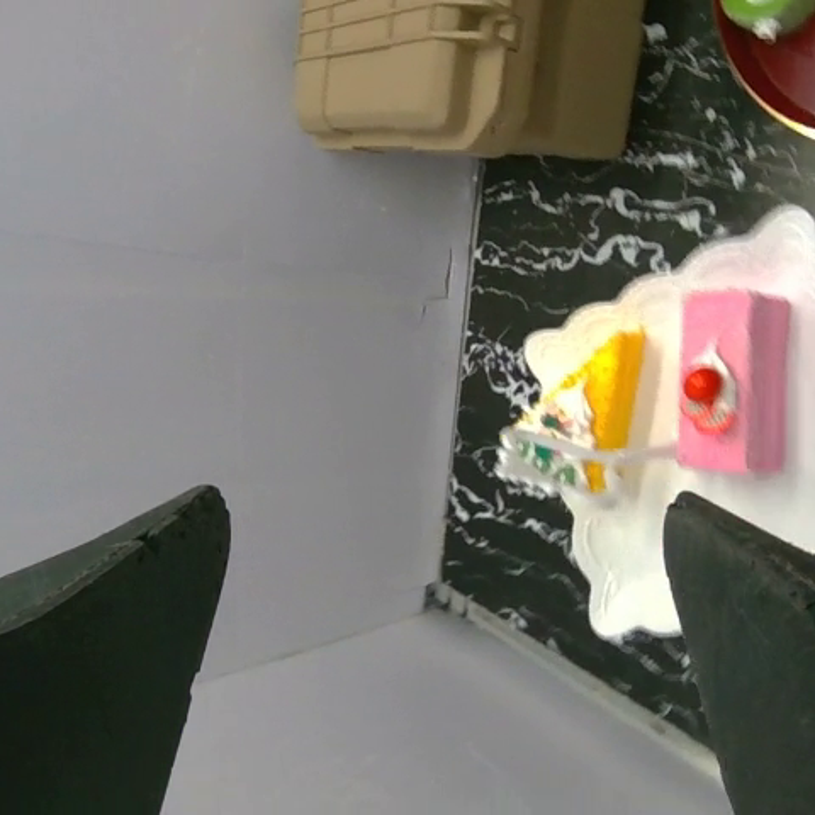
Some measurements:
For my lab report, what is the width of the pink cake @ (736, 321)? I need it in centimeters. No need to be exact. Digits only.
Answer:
4
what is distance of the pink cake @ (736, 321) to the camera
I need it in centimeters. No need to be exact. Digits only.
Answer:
26
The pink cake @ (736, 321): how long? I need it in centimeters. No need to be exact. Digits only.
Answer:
7
